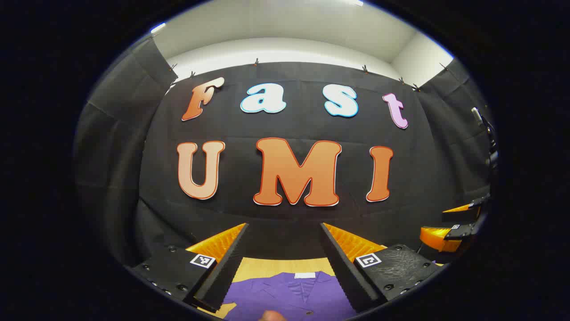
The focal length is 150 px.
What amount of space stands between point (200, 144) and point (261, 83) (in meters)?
0.53

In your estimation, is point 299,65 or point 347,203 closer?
point 347,203

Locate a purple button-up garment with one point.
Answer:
(293, 294)

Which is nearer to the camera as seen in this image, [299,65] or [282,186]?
[282,186]

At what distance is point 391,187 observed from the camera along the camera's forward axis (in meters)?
0.60

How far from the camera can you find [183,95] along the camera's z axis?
0.73 m

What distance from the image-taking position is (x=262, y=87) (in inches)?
27.87

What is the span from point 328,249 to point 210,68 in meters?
1.35

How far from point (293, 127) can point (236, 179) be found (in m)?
0.37

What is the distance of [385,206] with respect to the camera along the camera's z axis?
0.59m

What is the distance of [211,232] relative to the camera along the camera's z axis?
589 mm

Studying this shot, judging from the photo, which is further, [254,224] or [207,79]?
[207,79]

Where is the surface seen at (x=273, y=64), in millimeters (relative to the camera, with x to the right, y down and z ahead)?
(-79, -757, 741)

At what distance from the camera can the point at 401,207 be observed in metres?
0.60

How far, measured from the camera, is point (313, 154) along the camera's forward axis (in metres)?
0.60

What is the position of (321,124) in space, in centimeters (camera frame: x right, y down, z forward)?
(17.3, -20.6, 62.9)

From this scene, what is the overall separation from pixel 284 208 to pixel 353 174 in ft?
1.19

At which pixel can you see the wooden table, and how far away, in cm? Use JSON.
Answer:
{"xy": [267, 267], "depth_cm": 54.1}

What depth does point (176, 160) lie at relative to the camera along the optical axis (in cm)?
64.1
